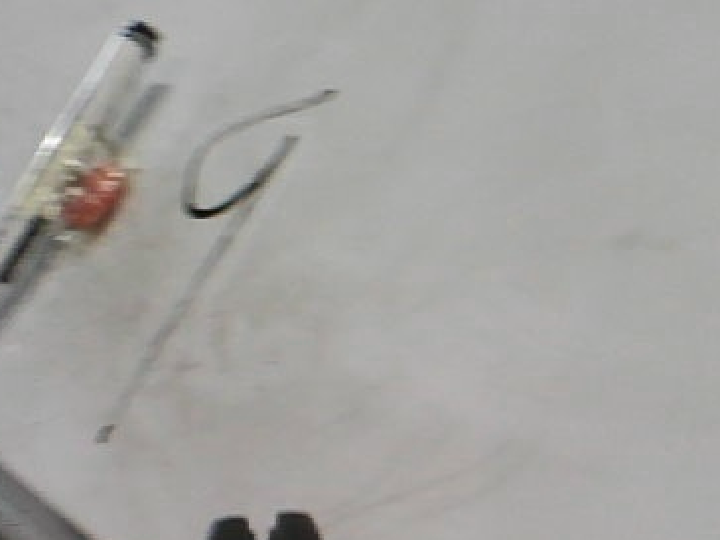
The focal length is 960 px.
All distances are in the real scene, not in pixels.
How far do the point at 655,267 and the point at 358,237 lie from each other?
0.289 ft

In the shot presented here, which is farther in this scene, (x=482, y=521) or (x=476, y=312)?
(x=476, y=312)

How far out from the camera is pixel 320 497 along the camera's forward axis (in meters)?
0.25

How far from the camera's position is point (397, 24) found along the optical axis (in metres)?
0.33

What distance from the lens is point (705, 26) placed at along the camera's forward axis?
269 millimetres

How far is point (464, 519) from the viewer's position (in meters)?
0.23

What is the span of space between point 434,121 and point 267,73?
0.264 feet

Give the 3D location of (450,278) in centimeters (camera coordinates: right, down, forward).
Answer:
(2.5, 0.3, 26.9)

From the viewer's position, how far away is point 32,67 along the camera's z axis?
1.462ft

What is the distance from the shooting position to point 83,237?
14.22 inches

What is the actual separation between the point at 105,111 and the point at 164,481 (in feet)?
0.49

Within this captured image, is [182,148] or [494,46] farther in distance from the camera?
[182,148]

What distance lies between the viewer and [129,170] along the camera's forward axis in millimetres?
367

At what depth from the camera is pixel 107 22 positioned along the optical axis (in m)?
0.43

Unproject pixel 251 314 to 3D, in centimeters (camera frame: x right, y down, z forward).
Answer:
(-3.4, 1.4, 29.8)

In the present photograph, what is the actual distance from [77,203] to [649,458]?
0.22 metres

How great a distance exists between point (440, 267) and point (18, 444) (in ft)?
0.53

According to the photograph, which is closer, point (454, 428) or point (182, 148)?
point (454, 428)

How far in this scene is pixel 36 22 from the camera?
0.46 m

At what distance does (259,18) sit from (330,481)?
7.59 inches

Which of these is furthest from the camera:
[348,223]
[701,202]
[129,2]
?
[129,2]

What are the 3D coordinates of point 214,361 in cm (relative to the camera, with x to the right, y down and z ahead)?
(-4.5, 2.8, 29.6)

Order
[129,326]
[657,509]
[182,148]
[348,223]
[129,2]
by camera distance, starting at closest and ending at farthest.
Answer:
[657,509] → [348,223] → [129,326] → [182,148] → [129,2]
